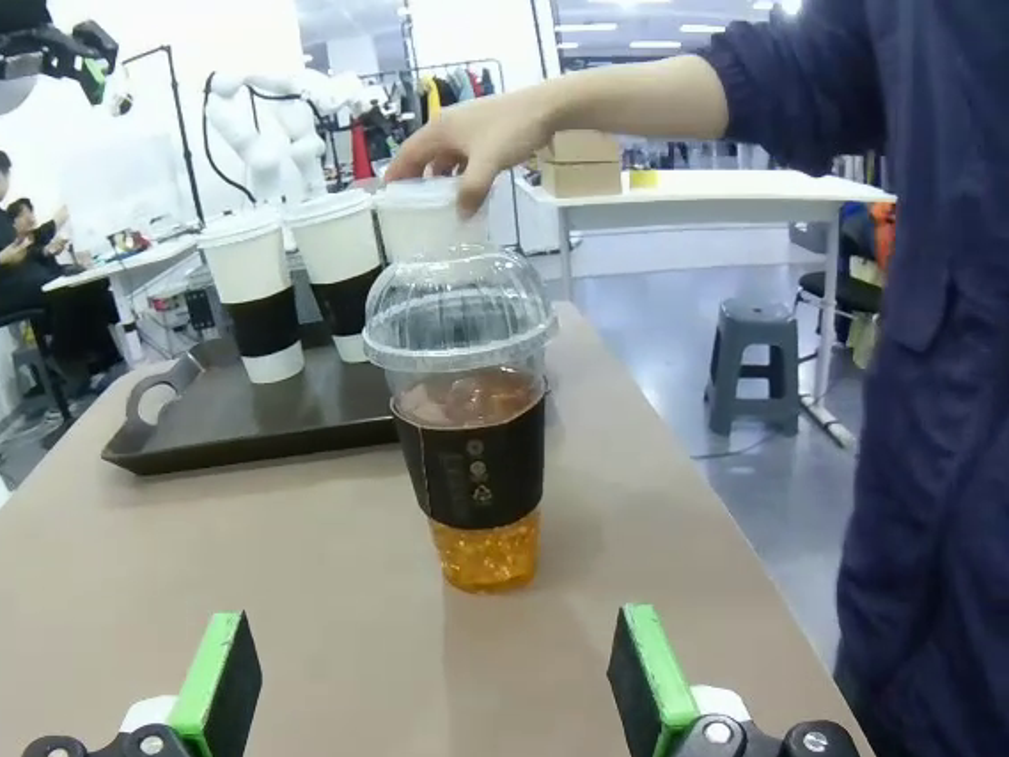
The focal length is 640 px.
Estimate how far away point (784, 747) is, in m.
0.08
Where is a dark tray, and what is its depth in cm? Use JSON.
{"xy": [219, 421], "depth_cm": 58.5}
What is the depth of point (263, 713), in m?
0.28
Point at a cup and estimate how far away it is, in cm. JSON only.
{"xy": [242, 247], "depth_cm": 56.0}
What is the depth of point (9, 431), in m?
3.07
